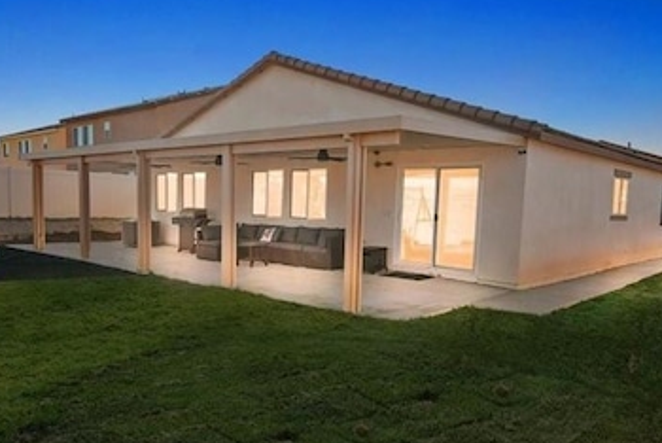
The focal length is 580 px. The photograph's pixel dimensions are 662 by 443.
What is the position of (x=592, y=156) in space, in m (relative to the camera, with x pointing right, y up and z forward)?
(5.61, 1.38, 12.91)

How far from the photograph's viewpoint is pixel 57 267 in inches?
484

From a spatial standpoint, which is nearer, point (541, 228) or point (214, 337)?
point (214, 337)

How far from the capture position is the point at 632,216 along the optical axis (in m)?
15.7

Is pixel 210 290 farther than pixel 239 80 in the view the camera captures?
No

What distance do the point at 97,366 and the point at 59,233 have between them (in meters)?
15.8

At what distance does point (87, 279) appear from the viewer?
10510 millimetres

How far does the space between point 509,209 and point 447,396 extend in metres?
6.51

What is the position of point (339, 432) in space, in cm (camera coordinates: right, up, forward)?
(6, -153, 417)

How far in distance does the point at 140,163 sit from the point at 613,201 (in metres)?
11.0

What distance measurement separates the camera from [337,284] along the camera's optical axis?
1085cm

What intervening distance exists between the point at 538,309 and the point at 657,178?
10.9 meters

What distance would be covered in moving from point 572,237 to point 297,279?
19.1 ft

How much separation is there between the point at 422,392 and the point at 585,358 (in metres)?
2.26

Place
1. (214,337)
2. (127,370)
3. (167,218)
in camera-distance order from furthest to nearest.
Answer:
(167,218), (214,337), (127,370)

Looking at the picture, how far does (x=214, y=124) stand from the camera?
53.8ft

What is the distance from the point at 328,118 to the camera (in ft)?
43.9

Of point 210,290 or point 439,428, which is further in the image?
point 210,290

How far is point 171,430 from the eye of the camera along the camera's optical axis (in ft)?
13.4

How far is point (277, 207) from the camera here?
50.5 ft

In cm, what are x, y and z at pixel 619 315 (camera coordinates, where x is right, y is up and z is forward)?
(413, -136, 850)

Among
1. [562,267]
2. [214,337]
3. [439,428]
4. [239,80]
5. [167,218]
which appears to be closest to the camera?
[439,428]

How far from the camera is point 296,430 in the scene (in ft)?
13.6
